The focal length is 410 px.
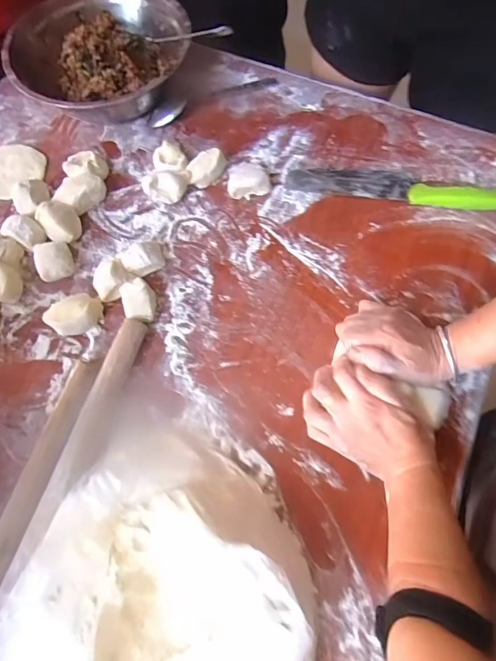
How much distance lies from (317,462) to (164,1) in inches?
26.09

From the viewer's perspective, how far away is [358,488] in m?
0.41

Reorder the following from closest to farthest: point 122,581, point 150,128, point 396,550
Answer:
1. point 396,550
2. point 122,581
3. point 150,128

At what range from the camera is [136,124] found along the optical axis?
22.46 inches

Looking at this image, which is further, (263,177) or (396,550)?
(263,177)

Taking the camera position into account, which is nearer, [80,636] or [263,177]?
[80,636]

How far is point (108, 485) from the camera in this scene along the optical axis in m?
0.38

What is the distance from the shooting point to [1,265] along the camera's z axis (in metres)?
0.48

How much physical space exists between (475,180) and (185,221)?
38.8cm

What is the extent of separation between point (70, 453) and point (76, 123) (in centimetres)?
44.0

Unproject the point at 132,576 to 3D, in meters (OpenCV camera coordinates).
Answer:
(-0.097, 0.208, 0.368)

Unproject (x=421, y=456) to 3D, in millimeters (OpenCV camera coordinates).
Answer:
(151, 108, 355)

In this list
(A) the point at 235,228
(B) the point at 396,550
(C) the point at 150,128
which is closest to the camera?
(B) the point at 396,550

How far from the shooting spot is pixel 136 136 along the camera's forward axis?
567 millimetres

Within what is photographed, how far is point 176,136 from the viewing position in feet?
1.85

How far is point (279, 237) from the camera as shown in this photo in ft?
1.65

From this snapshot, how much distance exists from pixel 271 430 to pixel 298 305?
0.472ft

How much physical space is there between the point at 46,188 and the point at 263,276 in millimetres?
307

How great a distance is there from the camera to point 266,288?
0.48 meters

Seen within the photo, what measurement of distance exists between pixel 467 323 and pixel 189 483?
0.971 ft

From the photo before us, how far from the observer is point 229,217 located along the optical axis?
515 millimetres

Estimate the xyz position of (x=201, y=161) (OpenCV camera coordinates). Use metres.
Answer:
(-0.058, -0.212, 0.505)

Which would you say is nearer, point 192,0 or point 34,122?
point 34,122
